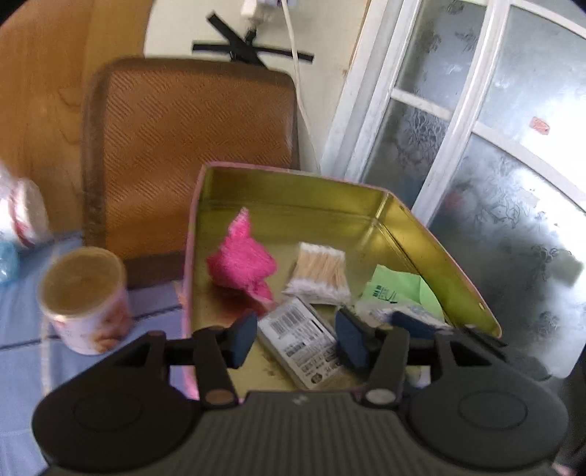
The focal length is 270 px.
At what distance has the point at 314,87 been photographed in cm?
47.3

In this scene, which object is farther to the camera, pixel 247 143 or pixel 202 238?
pixel 247 143

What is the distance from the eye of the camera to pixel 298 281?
11.02 inches

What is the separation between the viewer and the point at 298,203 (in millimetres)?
410

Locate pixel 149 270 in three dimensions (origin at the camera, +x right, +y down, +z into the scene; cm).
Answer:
(-16.8, 2.1, 27.1)

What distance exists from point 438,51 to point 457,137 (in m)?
0.19

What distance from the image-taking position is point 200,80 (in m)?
0.32

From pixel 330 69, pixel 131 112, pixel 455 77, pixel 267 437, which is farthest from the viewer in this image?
pixel 330 69

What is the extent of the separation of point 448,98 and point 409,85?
0.10 m

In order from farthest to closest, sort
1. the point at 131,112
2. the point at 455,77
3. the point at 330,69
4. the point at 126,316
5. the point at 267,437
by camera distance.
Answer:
the point at 330,69, the point at 455,77, the point at 131,112, the point at 126,316, the point at 267,437

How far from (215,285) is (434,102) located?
0.49m

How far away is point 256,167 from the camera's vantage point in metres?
0.35

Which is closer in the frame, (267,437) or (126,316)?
(267,437)

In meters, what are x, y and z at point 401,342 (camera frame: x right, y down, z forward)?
(0.035, 0.031, 0.085)

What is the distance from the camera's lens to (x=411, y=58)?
0.42m

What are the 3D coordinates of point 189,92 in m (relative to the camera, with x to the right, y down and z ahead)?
(-0.157, -0.224, 0.315)

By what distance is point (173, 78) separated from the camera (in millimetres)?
291

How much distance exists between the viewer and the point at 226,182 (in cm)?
35.4

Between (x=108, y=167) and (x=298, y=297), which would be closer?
(x=298, y=297)

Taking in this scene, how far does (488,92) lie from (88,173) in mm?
622

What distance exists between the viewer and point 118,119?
0.27 metres

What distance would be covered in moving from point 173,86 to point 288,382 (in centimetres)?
38.4

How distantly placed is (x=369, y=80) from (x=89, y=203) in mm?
567
